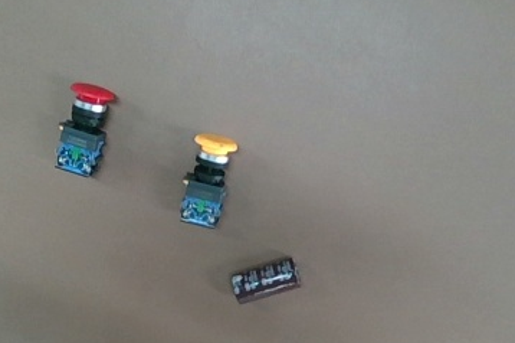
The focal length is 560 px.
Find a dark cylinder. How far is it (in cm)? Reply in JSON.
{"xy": [266, 280], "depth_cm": 52.4}
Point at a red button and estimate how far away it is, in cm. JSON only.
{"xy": [84, 131], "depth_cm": 49.1}
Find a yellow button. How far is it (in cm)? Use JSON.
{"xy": [209, 183], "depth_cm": 49.9}
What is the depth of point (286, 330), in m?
0.557
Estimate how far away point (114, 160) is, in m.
0.524
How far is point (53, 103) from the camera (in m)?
0.514
